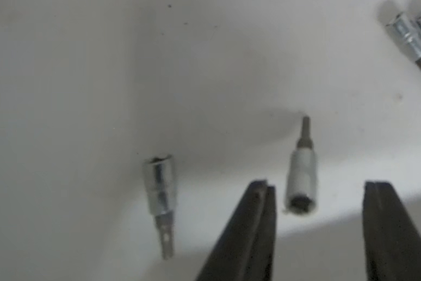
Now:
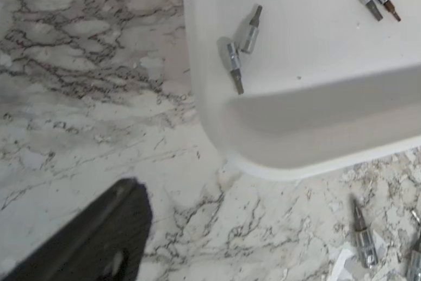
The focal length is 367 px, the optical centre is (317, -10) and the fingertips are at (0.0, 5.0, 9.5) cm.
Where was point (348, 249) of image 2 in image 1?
out of view
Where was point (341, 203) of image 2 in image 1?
out of view
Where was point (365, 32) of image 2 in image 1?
[415, 113]
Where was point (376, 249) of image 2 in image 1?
out of view
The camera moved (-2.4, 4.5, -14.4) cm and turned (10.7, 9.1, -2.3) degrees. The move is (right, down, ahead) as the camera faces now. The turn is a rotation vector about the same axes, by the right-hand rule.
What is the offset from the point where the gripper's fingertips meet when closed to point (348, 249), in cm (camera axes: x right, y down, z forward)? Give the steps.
Same point in image 1: out of view, so can't triangulate
Depth by eye ≈ 24.4 cm
Right of the camera ≈ 2.1 cm
Down from the camera ≈ 16.1 cm
Offset = (right, down, depth) - fingertips = (2.1, 16.1, 24.4) - (0.0, 5.0, 9.5) = (2.1, 11.1, 14.9) cm
Is that point where the fingertips would close? no
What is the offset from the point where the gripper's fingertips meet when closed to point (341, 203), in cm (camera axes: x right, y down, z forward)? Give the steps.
Same point in image 1: out of view, so can't triangulate
Depth by eye ≈ 25.1 cm
Right of the camera ≈ 1.7 cm
Down from the camera ≈ 13.7 cm
Offset = (right, down, depth) - fingertips = (1.7, 13.7, 25.1) - (0.0, 5.0, 9.5) = (1.7, 8.7, 15.6) cm
Is that point where the fingertips would close? no
